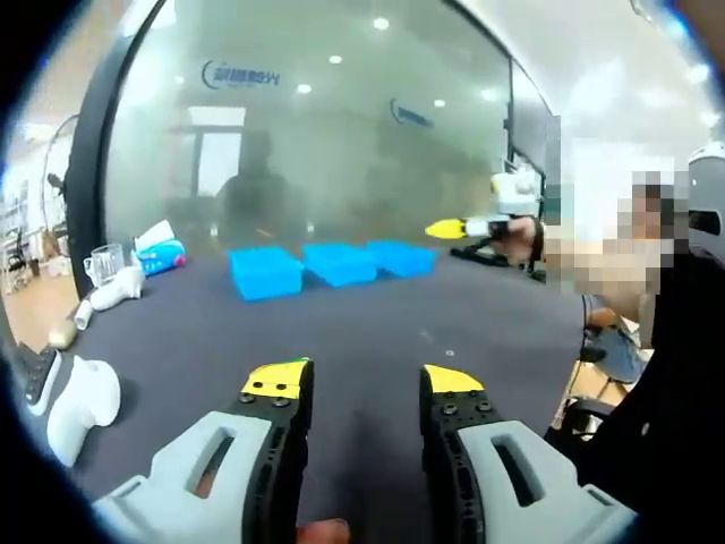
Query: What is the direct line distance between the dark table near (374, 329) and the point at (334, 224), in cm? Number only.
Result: 49.4
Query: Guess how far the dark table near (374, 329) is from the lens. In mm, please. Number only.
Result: 323
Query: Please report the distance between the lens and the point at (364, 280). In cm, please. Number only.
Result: 50.6
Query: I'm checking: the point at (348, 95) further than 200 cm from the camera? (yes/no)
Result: no
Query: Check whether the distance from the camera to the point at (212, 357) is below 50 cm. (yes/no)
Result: yes
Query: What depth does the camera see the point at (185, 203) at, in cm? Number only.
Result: 47.9
